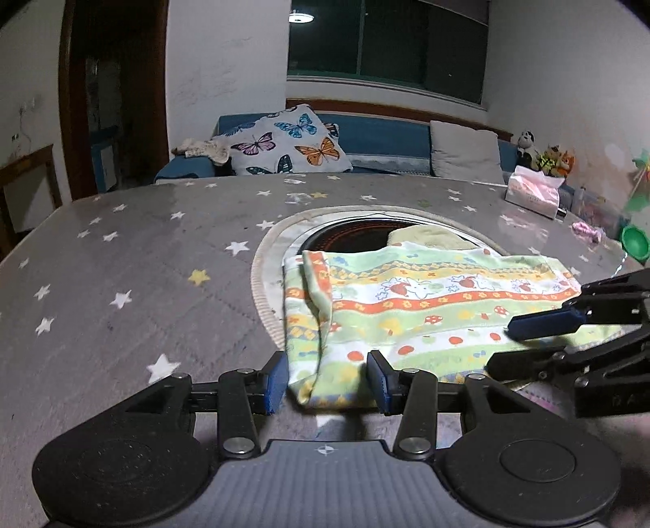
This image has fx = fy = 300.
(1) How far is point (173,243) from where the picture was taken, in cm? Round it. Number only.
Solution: 31
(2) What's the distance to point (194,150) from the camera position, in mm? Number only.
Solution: 1200
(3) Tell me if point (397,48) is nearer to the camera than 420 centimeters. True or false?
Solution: true
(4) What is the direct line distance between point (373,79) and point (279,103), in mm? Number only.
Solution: 1097
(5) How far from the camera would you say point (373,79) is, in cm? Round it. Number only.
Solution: 220
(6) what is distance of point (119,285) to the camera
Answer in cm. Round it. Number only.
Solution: 24
